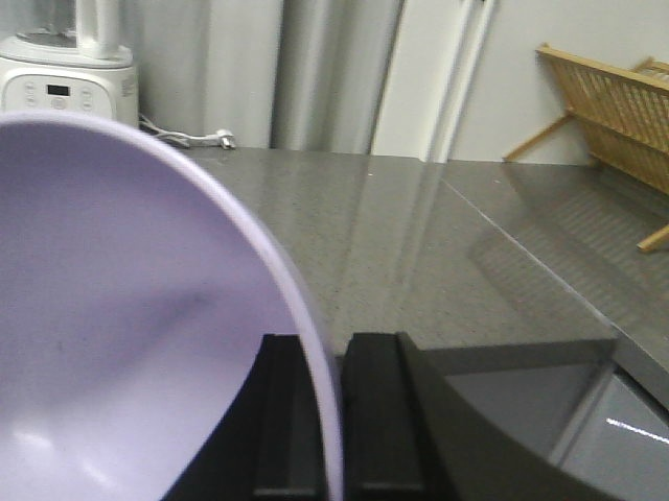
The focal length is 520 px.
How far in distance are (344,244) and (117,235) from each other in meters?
0.629

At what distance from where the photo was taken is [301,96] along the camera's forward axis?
105.0cm

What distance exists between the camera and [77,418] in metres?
0.157

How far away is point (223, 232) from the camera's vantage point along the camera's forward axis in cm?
13.1

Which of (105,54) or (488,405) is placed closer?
(488,405)

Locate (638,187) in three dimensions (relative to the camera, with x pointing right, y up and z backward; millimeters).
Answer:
(704, 108, -1216)

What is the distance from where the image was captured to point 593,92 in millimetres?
1057

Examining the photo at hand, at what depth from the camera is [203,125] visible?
3.385 ft

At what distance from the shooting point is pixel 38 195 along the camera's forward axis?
133mm

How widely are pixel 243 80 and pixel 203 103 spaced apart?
90mm

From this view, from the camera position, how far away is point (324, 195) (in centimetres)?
91.3

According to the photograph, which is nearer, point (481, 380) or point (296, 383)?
point (296, 383)

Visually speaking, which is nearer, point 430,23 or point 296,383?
point 296,383

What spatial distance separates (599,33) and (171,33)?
35.33 inches

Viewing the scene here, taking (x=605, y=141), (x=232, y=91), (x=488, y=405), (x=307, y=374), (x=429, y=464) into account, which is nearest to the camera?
(x=429, y=464)

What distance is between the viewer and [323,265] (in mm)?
707

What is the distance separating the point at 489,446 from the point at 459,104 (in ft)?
3.647

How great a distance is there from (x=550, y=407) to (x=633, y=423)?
10.2 centimetres

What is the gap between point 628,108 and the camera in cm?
98.9

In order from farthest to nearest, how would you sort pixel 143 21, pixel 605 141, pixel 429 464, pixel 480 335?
pixel 605 141 → pixel 143 21 → pixel 480 335 → pixel 429 464

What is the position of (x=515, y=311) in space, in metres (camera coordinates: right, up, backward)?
(0.238, -0.102, -0.684)

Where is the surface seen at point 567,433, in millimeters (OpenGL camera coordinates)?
(336, -289, -757)

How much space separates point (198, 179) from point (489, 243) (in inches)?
31.63
